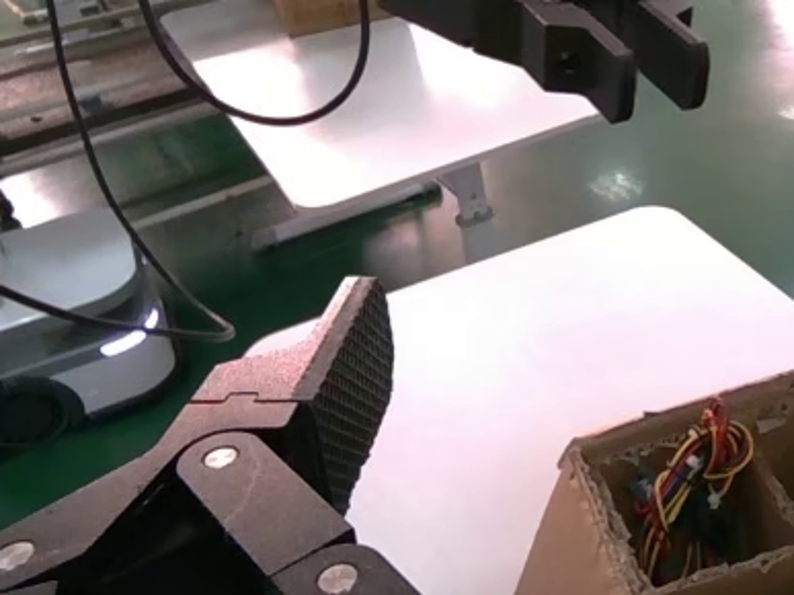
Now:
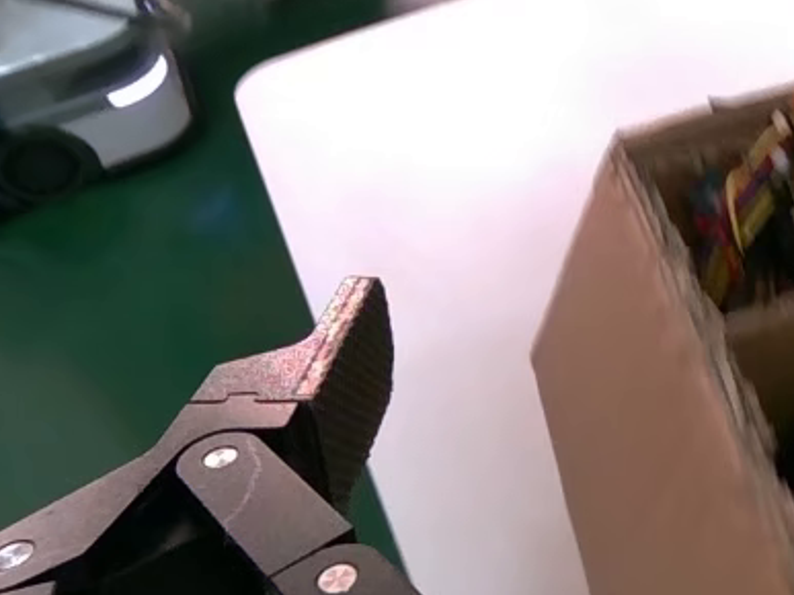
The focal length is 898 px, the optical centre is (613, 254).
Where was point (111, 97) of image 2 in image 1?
[104, 349]
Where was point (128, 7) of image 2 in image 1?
[128, 267]
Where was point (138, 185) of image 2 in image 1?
[116, 432]
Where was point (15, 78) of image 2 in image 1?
[14, 335]
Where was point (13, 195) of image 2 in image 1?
out of view
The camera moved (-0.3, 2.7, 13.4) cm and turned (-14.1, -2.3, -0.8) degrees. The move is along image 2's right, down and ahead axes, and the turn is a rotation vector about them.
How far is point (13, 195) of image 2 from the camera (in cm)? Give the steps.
Same point in image 1: out of view, so can't triangulate
Depth ≈ 164.4 cm
